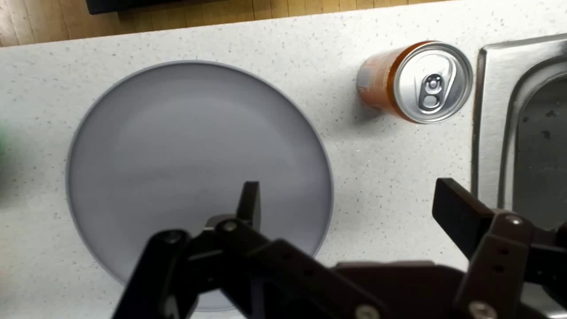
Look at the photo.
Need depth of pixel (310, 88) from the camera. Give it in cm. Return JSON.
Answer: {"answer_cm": 31.8}
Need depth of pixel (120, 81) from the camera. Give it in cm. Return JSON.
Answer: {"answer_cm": 29.7}
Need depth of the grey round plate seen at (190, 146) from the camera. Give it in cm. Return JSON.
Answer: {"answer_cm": 32.6}
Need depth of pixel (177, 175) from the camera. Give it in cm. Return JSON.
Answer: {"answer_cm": 33.2}
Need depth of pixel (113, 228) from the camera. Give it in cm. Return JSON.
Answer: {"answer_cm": 34.3}
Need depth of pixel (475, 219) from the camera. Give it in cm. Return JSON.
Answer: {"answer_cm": 12.4}
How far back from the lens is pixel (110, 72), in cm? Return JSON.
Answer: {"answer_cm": 31.1}
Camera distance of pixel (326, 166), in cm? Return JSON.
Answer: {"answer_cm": 32.4}
